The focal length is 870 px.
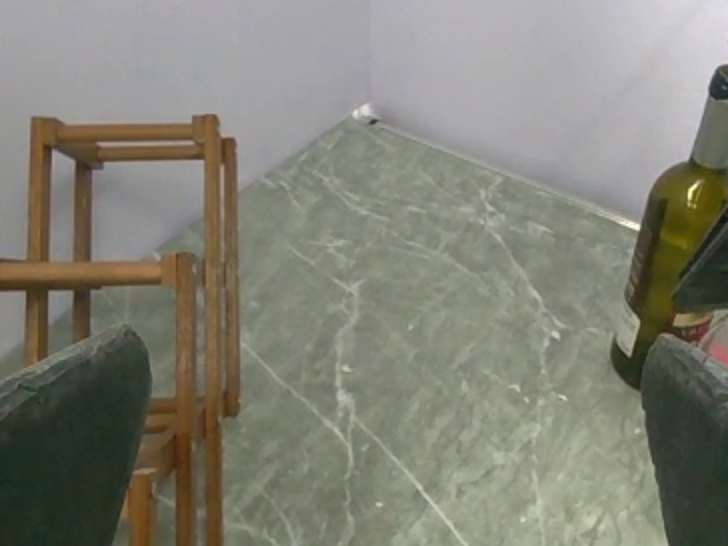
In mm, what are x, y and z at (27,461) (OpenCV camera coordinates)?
(-40, 22, 107)

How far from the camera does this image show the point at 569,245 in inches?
34.98

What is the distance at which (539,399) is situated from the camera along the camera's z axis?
73.3 cm

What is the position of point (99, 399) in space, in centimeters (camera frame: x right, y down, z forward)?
(-3.9, 1.8, 13.0)

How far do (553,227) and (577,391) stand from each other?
23.0 centimetres

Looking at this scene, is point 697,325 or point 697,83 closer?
point 697,325

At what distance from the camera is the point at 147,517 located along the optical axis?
0.398 metres

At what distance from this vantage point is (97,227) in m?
0.823

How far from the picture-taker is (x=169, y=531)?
645 millimetres

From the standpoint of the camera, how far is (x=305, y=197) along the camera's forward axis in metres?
0.955

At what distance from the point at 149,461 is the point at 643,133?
2.140 feet

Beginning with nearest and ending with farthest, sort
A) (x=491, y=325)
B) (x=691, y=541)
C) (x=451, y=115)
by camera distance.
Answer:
(x=691, y=541)
(x=491, y=325)
(x=451, y=115)

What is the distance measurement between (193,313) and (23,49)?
1.027 feet

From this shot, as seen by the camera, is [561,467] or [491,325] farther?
[491,325]

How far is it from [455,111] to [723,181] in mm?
484

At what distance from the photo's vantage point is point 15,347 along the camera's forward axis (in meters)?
0.780

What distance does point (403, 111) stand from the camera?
3.612 ft
